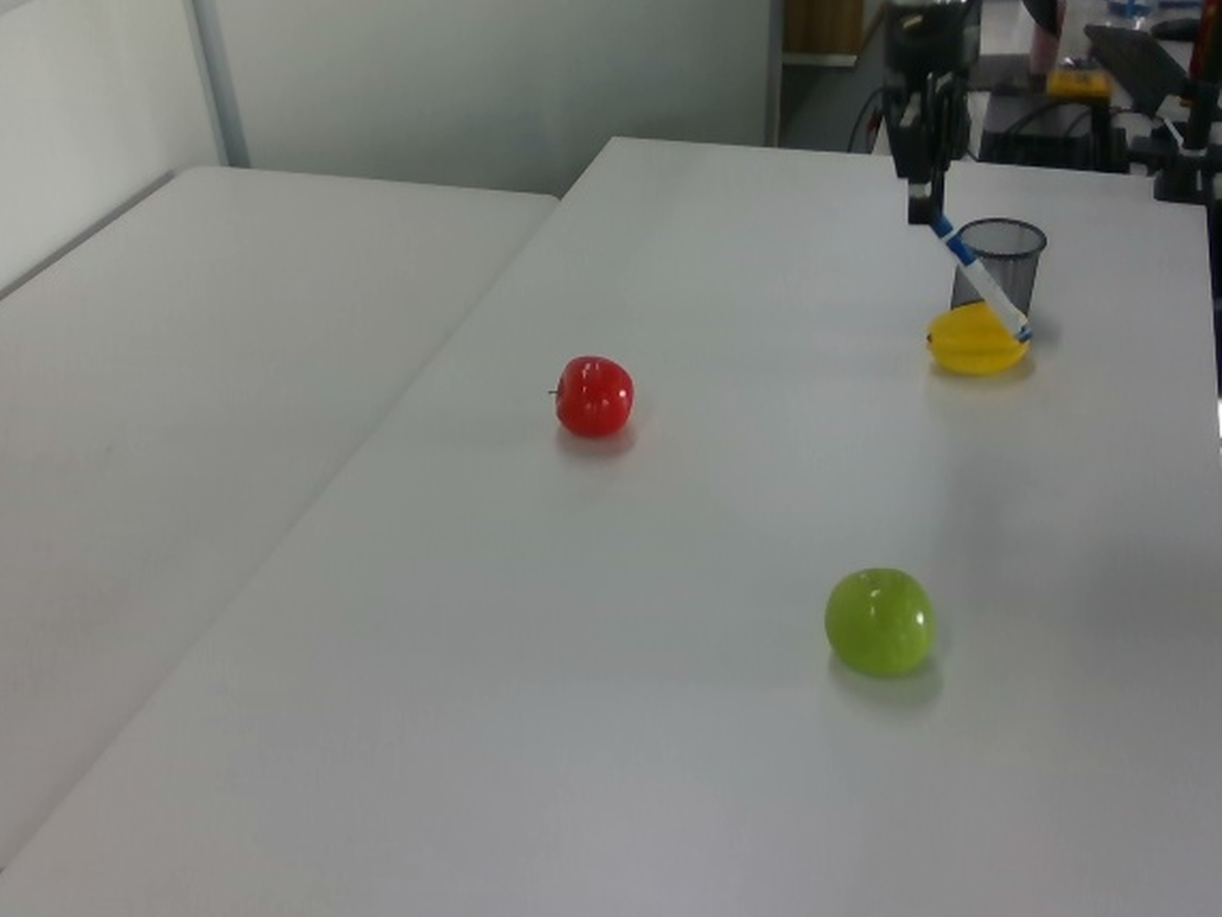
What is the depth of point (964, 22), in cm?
100.7
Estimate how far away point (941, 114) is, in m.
1.047
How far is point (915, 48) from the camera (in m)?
1.018
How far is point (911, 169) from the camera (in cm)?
106.1
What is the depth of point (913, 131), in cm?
102.0
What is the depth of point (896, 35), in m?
1.026
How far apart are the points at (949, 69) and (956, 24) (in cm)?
3.3
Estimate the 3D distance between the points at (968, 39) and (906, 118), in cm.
7.4
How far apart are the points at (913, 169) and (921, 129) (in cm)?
4.7
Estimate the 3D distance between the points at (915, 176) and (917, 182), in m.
0.017
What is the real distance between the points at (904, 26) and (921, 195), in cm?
13.8
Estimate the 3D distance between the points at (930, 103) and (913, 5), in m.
0.076
